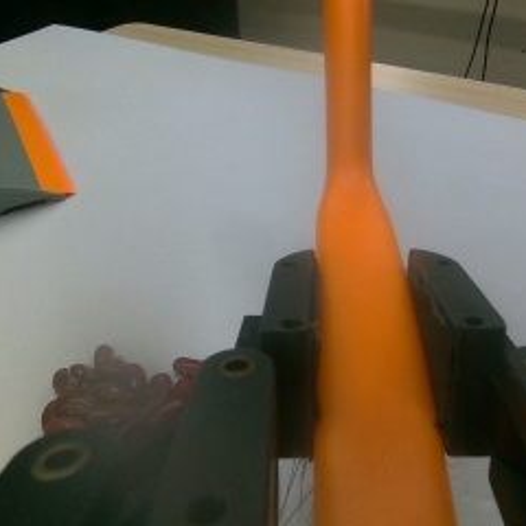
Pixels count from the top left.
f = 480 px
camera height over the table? 15.0 cm
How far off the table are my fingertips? 6.9 cm
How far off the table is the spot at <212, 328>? 0.0 cm
